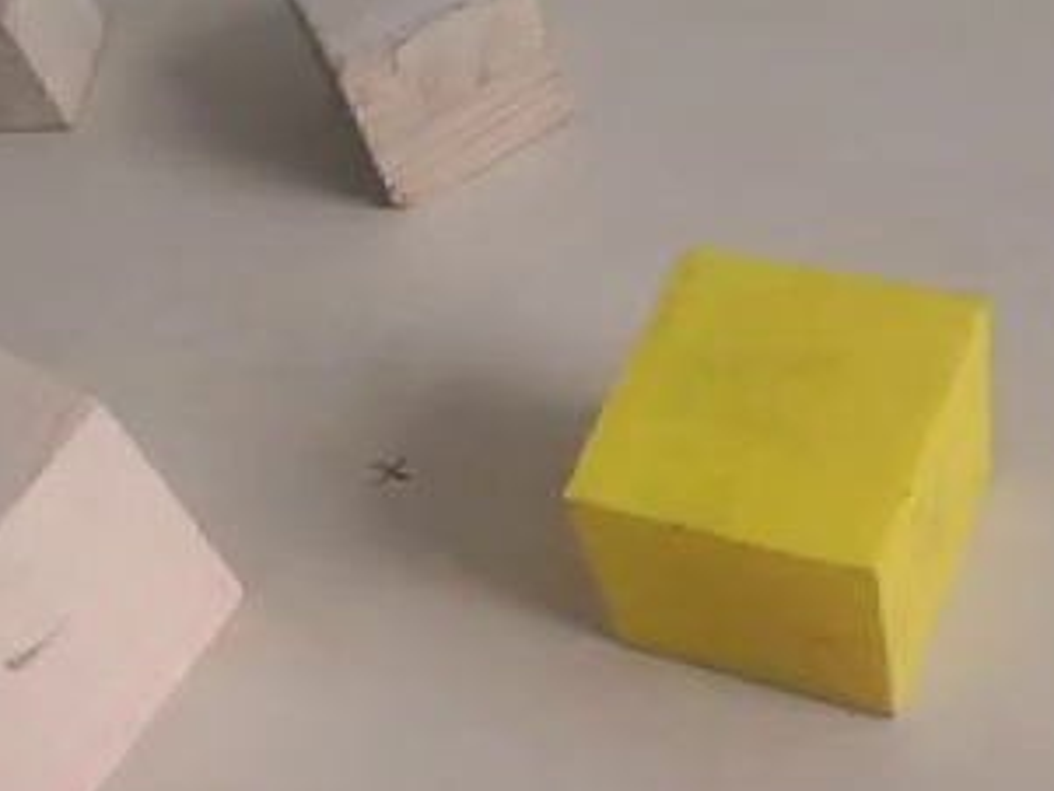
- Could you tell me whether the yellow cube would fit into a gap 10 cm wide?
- yes
